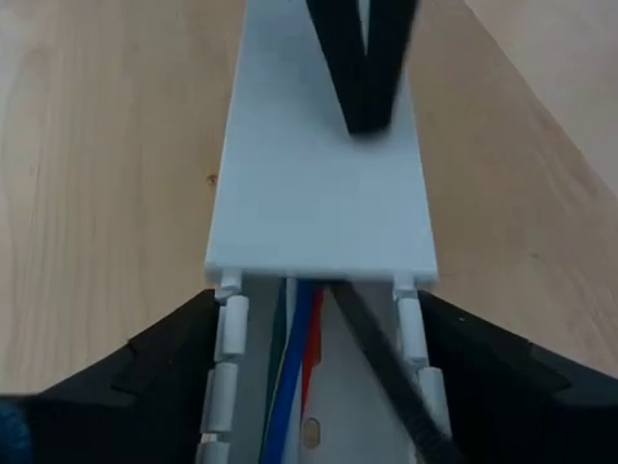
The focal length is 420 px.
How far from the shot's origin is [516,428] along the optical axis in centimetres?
6.7

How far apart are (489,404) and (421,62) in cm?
16.8

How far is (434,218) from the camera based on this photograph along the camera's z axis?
0.15 m

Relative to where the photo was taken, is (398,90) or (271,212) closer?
(271,212)

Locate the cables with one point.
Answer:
(298, 342)

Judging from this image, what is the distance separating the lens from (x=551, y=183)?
163mm

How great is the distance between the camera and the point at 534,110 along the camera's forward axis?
0.18m

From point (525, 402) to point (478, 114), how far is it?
0.473 feet

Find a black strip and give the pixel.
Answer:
[383,367]

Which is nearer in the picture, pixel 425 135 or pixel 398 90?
pixel 398 90

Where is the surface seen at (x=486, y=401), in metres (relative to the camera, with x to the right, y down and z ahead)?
(0.031, 0.030, 0.075)

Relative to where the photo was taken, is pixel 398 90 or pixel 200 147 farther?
pixel 200 147

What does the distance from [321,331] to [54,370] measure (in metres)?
0.09

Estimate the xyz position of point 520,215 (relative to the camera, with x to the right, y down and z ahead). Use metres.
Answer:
(0.076, -0.006, 0.155)

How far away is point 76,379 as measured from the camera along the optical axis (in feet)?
0.20

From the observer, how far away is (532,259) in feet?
0.48

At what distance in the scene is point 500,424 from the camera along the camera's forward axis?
0.07 m

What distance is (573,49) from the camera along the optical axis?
0.669 feet

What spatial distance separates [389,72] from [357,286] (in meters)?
0.06
